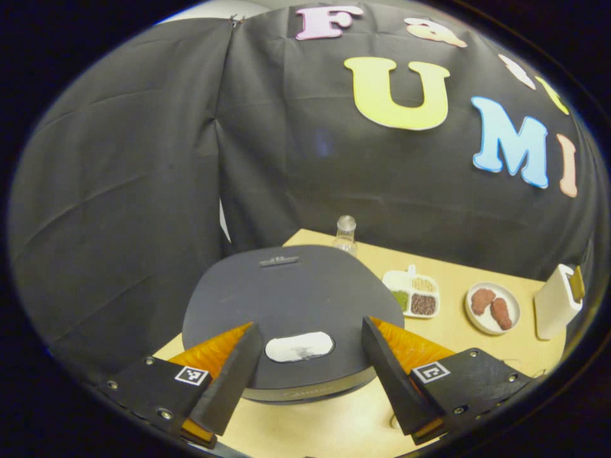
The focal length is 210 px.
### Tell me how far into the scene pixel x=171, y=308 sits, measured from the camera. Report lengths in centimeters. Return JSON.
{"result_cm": 69.2}

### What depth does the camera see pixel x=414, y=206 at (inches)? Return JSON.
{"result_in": 24.9}

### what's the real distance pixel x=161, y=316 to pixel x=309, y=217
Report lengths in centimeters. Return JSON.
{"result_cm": 82.8}

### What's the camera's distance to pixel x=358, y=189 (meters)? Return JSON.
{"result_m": 0.683}

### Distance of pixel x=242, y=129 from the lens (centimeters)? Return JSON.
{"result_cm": 71.1}

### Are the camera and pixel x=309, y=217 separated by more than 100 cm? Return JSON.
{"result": false}

